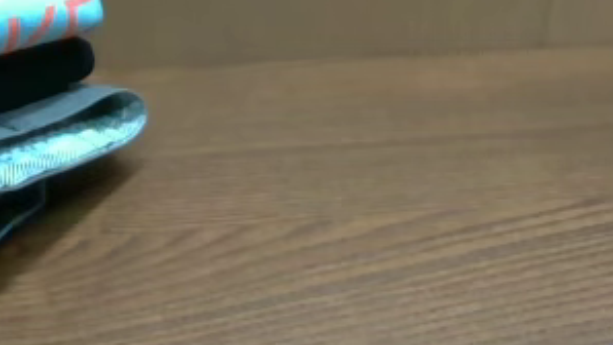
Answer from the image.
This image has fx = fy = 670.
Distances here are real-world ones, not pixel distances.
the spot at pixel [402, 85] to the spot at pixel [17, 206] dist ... 0.338 m
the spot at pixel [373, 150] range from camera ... 0.492 m
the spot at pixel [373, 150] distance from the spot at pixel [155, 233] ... 0.175 m
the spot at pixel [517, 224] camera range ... 0.422 m
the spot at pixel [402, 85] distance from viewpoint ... 0.588 m
